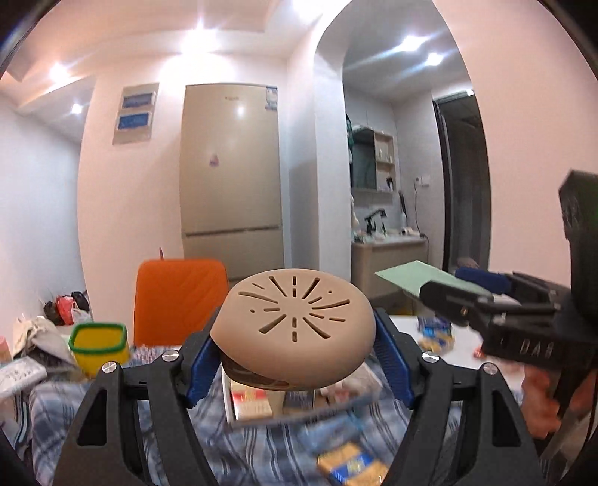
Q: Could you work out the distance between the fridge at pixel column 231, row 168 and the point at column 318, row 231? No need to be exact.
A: 0.6 m
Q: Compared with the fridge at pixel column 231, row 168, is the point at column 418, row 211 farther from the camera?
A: Yes
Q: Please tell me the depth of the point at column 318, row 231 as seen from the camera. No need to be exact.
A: 1.4 m
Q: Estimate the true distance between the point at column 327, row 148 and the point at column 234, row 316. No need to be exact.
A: 1.4 m
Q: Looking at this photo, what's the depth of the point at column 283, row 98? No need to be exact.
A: 1.6 m
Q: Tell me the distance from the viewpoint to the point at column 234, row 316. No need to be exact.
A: 0.1 m
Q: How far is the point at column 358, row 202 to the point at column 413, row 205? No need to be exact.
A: 0.6 m
